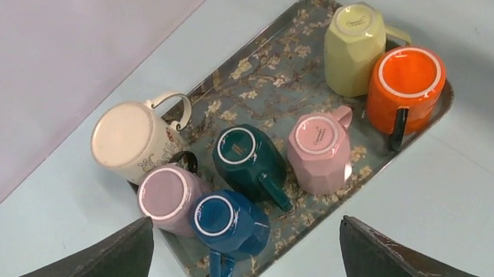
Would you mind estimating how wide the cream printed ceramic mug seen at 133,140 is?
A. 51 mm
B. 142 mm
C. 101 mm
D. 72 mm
C. 101 mm
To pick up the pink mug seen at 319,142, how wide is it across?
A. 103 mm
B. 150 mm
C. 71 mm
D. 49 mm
C. 71 mm
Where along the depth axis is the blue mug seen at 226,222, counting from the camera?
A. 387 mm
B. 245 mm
A. 387 mm
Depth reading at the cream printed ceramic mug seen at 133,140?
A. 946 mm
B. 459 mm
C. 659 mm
B. 459 mm
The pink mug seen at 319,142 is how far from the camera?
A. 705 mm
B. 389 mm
B. 389 mm
